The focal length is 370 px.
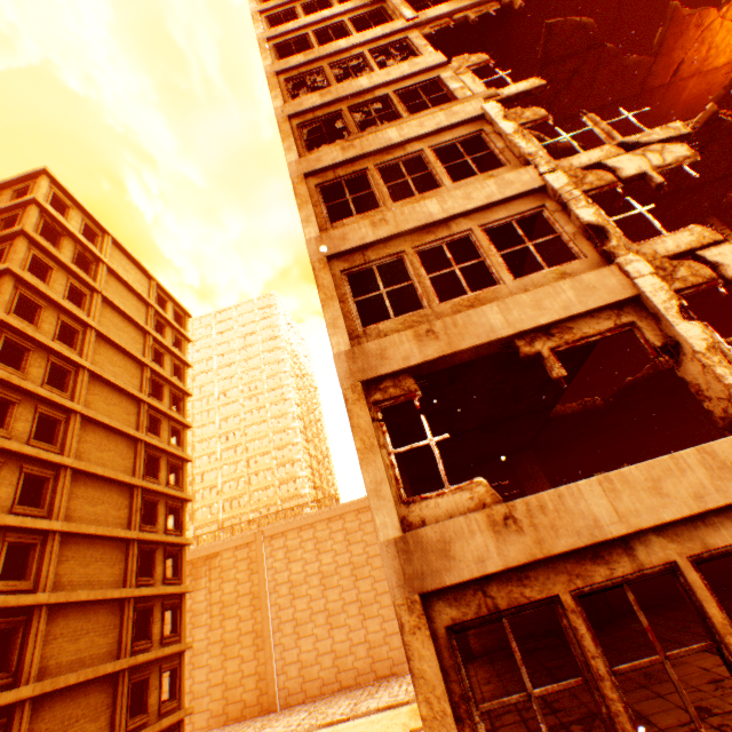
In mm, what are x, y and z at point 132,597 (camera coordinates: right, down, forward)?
(-12552, 12429, 19641)

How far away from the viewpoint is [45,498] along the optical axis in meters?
17.1

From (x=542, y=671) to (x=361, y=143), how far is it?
13.5 metres

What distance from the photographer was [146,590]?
2061 cm

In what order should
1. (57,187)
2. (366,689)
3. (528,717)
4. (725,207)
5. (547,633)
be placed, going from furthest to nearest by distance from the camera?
(366,689), (57,187), (725,207), (547,633), (528,717)

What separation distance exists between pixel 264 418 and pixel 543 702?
212 ft

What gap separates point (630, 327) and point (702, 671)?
20.3 feet

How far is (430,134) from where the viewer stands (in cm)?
892

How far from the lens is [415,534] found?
4.69m

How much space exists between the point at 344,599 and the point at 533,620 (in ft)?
114

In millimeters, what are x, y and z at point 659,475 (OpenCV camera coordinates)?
(3620, 1348, 4516)

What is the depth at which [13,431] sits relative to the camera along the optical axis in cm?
1655

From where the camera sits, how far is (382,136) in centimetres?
912

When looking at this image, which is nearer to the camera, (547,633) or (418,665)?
(418,665)

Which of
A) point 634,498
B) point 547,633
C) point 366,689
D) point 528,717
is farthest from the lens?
point 366,689

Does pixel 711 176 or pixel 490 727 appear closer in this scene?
pixel 490 727

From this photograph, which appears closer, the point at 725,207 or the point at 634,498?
the point at 634,498

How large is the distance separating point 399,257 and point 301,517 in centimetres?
4800

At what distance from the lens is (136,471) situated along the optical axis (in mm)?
22938

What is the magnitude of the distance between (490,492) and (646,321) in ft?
12.0

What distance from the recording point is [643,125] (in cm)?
1734

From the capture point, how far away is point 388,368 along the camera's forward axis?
5930 millimetres

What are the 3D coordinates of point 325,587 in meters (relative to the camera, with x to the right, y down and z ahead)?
(-4.93, 26.89, 44.47)
